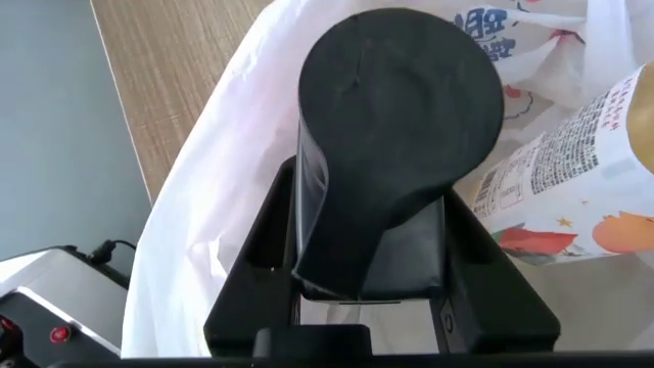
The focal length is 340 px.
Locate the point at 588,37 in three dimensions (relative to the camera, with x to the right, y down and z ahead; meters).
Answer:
(0.148, -0.080, 0.180)

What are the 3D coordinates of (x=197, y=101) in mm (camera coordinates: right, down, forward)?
(-91, -58, 242)

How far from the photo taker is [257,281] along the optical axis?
7.8cm

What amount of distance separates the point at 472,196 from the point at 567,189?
0.08m

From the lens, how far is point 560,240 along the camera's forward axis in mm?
157

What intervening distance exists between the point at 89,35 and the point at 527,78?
4.277ft

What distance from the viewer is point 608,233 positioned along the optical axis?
13.5 cm

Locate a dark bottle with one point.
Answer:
(398, 112)

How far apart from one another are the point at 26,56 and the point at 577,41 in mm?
1398

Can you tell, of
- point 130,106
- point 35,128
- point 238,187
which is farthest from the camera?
point 35,128

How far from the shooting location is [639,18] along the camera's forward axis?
164 mm

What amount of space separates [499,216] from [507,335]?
0.427ft

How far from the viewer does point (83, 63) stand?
1.03 meters

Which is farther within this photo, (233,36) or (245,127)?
(233,36)

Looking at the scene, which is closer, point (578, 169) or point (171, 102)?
point (578, 169)

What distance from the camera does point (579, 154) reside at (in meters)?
0.13

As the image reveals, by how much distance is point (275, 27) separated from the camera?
0.14 metres

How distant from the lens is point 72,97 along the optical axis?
99.2 cm
